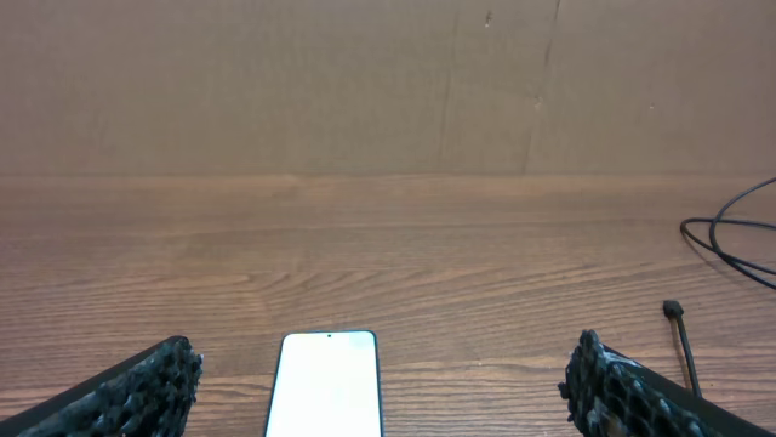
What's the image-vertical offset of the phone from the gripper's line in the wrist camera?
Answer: down by 15.6 cm
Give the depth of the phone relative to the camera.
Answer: around 26.3 cm
